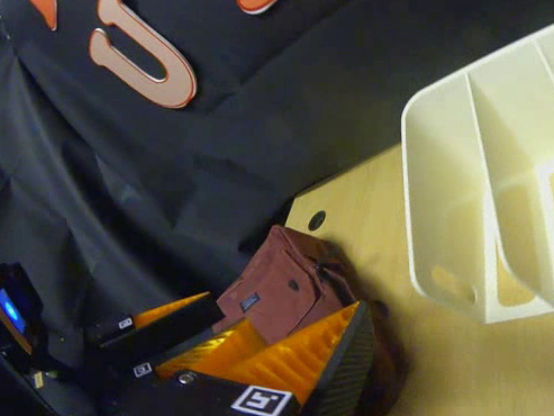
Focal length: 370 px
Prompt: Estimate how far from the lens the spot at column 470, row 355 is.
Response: About 0.300m

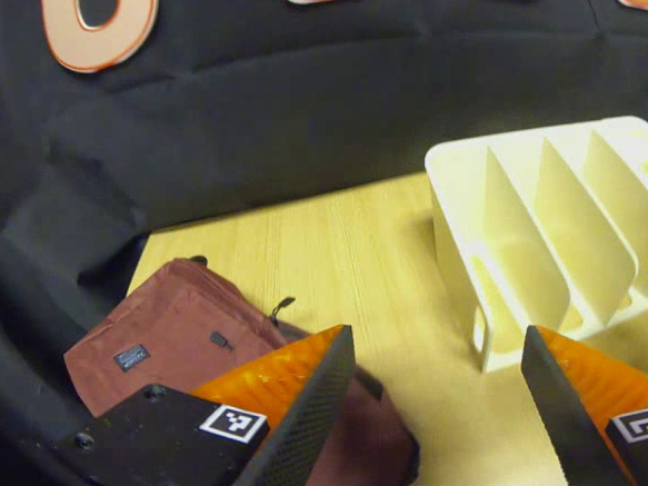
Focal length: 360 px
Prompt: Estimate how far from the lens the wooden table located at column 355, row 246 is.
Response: About 0.574m

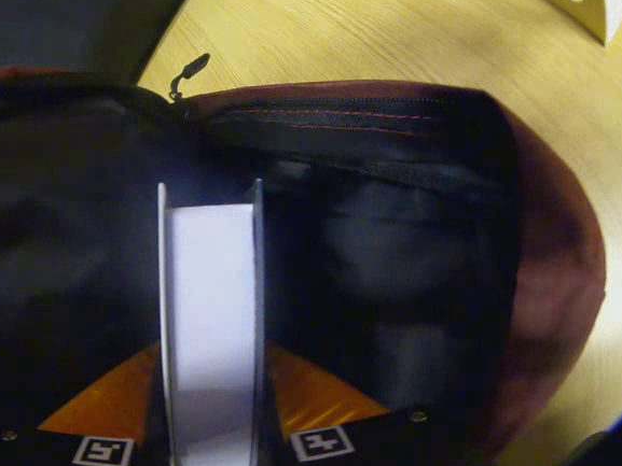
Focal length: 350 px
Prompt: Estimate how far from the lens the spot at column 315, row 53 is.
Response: About 0.241m

